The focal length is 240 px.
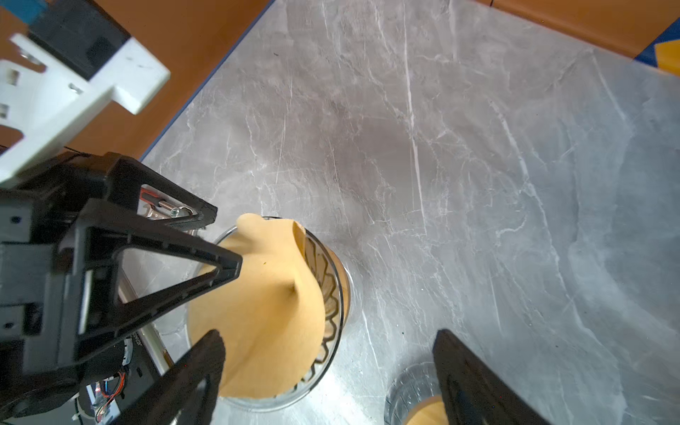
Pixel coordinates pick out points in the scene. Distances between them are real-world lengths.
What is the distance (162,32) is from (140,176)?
40.1cm

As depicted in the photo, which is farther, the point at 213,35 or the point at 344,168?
the point at 213,35

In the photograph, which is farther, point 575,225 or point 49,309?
point 575,225

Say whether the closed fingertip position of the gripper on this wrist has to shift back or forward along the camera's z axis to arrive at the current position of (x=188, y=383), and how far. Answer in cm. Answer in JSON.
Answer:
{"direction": "back", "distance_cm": 2.2}

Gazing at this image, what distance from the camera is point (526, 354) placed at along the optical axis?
0.853 feet

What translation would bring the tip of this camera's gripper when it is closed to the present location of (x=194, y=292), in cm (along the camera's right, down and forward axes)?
(-7.9, -0.3, 4.5)

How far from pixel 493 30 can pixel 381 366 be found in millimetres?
474

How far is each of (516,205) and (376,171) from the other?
18.0 centimetres

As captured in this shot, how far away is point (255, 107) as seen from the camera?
441 millimetres

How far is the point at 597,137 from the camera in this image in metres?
0.29

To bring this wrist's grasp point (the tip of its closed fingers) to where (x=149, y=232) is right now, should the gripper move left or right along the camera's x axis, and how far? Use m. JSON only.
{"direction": "left", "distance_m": 0.083}

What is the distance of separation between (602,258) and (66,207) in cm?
46.9

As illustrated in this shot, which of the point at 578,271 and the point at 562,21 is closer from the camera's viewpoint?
the point at 578,271

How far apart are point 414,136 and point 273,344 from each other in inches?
12.19

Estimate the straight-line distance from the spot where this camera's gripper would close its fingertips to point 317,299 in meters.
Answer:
0.05

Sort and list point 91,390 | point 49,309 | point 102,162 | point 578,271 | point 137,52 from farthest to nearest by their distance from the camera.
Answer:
point 91,390 > point 578,271 > point 102,162 > point 137,52 > point 49,309

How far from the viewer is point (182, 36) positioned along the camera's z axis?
18.14 inches

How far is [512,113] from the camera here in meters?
0.32

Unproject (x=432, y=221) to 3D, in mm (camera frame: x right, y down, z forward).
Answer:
(133, 19, 317)

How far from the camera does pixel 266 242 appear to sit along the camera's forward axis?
0.16 meters

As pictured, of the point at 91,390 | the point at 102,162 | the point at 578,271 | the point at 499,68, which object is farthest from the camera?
the point at 91,390

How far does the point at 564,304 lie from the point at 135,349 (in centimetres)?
58.7

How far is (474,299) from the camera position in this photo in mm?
284

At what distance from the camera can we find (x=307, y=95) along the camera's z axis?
1.370ft

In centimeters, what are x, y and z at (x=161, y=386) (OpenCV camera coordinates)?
(-4.8, 4.8, 6.7)

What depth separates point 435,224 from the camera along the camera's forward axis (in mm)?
315

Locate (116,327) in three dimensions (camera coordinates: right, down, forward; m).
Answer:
(-0.100, 0.053, 0.111)
